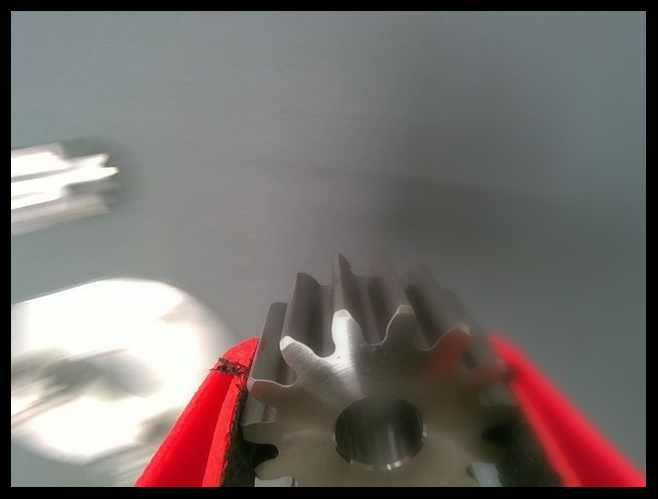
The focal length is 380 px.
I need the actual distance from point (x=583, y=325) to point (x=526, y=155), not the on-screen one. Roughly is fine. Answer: roughly 130mm
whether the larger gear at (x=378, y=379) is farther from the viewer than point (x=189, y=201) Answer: no
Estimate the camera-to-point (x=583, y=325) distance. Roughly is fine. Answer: roughly 256mm
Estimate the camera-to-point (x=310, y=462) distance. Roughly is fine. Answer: roughly 71mm
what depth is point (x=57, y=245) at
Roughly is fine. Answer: roughly 208mm
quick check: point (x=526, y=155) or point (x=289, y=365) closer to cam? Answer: point (x=289, y=365)
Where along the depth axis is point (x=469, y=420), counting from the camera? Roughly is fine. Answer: roughly 70mm
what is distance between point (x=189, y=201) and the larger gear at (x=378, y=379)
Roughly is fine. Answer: roughly 167mm
